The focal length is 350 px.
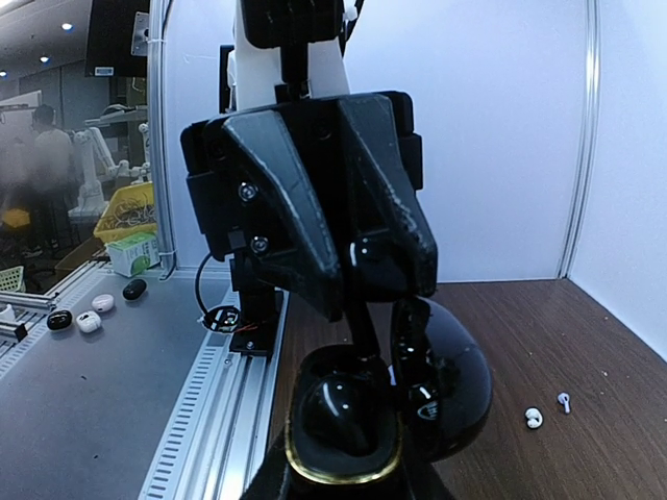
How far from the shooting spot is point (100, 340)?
0.501 m

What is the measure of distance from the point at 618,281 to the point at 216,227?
853 millimetres

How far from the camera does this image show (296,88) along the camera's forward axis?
136mm

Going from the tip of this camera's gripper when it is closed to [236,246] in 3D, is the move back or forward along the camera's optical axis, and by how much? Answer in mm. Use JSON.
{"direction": "forward", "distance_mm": 61}

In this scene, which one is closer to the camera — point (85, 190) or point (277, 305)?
point (277, 305)

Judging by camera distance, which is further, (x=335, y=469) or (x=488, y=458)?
(x=488, y=458)

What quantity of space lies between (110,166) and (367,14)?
103.3 cm

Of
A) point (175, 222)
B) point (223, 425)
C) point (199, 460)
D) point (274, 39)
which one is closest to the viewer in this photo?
point (274, 39)

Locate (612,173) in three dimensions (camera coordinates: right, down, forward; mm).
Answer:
(643, -174, 646)

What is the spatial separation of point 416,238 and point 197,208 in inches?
3.85

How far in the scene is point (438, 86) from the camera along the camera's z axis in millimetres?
673

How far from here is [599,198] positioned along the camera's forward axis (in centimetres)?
70.0

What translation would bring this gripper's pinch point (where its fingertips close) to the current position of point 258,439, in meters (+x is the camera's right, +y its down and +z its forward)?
(-0.094, 0.168, 0.271)

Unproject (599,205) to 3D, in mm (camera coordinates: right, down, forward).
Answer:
(641, -103, 700)

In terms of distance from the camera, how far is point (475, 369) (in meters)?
0.087

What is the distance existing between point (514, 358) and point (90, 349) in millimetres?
701

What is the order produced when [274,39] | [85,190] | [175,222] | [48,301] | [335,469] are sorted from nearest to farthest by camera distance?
[335,469], [274,39], [48,301], [175,222], [85,190]

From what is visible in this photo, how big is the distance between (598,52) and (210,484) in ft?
3.657

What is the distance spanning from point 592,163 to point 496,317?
0.492 meters

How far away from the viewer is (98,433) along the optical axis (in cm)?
32.5

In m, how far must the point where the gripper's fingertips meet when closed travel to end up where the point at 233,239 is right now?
0.095

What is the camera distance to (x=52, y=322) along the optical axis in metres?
0.498

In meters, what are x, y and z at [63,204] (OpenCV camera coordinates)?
(-2.613, -0.408, 2.632)

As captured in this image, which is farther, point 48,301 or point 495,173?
point 495,173

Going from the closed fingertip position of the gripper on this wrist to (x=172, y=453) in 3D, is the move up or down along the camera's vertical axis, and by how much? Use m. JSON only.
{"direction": "down", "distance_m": 0.180}

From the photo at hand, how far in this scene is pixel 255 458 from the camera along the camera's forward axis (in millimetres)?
335

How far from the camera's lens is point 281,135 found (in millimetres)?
104
